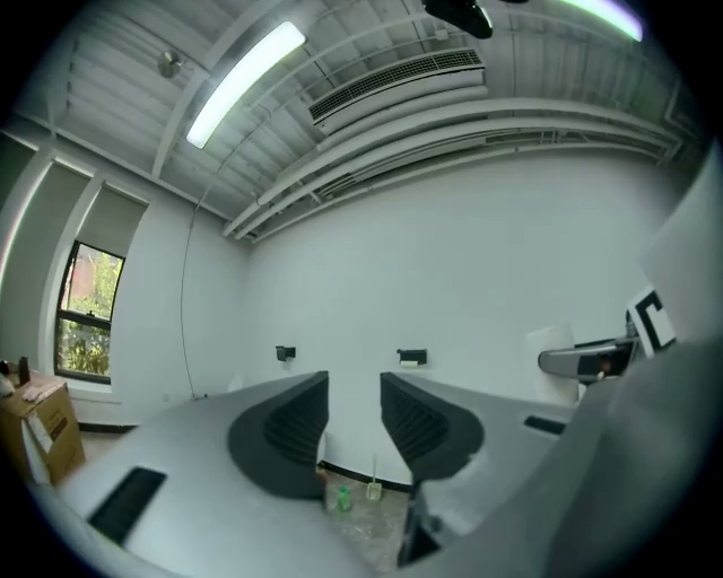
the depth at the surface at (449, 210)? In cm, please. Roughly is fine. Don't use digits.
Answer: One hundred eighteen centimetres
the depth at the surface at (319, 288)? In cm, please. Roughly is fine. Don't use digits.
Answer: One hundred fifty-four centimetres
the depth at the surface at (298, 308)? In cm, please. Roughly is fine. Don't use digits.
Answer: One hundred sixty centimetres
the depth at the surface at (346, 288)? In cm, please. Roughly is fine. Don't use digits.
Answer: One hundred forty-one centimetres
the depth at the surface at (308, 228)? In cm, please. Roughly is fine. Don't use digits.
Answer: One hundred eighty-five centimetres
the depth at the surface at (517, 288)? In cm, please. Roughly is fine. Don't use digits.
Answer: Eighty-five centimetres
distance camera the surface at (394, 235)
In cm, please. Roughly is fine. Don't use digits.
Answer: One hundred thirty-three centimetres
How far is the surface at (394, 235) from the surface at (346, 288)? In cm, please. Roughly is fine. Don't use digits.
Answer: Fifty-nine centimetres
